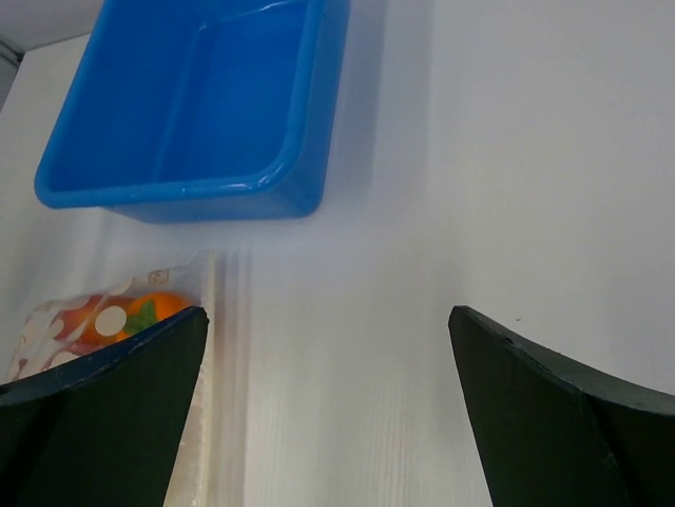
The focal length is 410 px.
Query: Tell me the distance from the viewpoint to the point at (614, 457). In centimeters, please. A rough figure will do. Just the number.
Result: 6
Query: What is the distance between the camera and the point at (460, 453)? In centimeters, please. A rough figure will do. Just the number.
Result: 33
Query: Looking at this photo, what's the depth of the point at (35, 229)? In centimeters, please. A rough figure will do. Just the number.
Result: 60
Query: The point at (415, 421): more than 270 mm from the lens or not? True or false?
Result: True.
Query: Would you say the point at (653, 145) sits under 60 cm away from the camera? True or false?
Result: True.
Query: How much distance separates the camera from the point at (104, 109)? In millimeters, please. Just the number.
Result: 486
